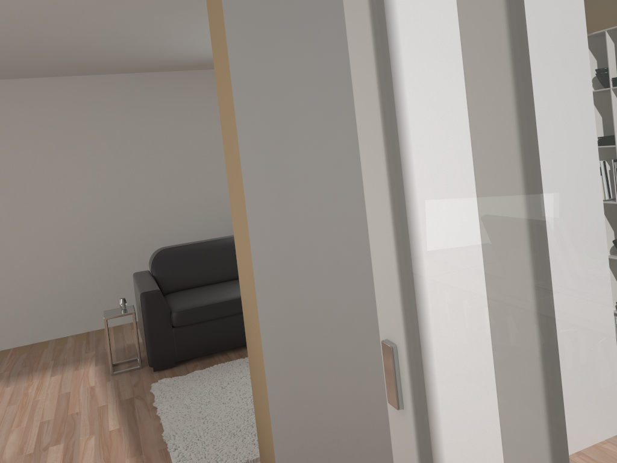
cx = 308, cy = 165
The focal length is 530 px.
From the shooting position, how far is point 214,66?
219 centimetres

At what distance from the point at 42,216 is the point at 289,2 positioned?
14.2 ft

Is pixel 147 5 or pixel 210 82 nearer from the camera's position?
pixel 147 5

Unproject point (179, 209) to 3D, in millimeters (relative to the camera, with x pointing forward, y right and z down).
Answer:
(5815, -1417, 478)

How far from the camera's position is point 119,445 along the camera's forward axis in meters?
3.13

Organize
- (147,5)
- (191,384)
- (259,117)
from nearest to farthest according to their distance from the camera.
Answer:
1. (259,117)
2. (147,5)
3. (191,384)

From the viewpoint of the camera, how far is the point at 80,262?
5.44m

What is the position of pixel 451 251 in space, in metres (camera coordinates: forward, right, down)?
(1.04, 0.28, 0.17)

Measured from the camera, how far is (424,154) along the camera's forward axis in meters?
1.09

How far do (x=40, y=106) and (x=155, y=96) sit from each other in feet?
3.71

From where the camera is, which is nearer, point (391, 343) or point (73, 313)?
point (391, 343)

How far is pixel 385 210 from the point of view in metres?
1.22

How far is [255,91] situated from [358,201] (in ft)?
1.99

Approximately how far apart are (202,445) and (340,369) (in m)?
1.35

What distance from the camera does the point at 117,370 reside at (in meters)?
4.31

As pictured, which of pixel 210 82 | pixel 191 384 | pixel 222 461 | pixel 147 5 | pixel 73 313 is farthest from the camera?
pixel 210 82

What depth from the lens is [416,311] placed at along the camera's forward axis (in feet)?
3.90

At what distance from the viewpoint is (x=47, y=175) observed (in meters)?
5.34

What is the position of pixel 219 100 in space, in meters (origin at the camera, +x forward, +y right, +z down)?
(2.18, -0.37, -0.27)

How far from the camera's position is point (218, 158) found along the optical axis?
19.6 ft

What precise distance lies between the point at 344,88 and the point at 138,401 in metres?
2.83

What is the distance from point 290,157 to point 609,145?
1.43 m

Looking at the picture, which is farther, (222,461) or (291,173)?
(222,461)
